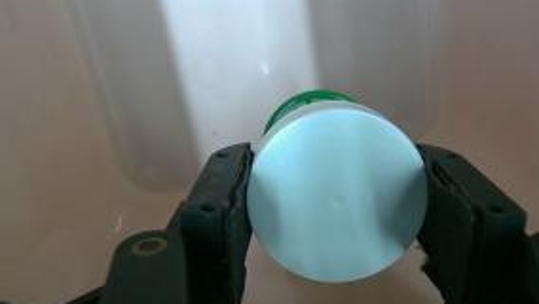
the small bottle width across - 0.034 m
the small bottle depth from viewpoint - 0.075 m
